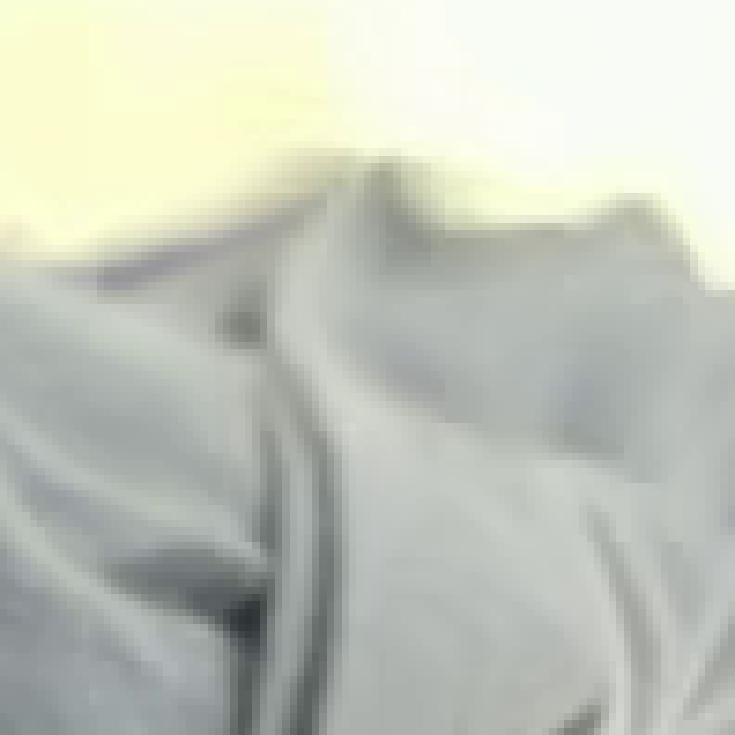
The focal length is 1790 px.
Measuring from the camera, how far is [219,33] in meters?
0.44

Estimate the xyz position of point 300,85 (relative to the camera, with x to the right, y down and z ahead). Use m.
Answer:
(-0.017, -0.070, 0.458)

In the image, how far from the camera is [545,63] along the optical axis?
53.1cm

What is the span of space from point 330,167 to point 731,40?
190mm

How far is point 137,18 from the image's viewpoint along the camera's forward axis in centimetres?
41.7

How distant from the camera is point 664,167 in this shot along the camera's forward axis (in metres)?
0.57

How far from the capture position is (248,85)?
0.44 metres

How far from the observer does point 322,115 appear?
0.46 m

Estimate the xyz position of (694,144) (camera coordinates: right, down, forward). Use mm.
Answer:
(100, -68, 582)

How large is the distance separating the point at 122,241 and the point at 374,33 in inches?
4.00

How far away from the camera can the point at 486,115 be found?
0.51 metres

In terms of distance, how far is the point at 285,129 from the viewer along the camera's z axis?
1.490ft

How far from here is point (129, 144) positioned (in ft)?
1.37

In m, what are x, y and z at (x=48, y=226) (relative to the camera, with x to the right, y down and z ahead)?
(-0.071, -0.032, 0.399)
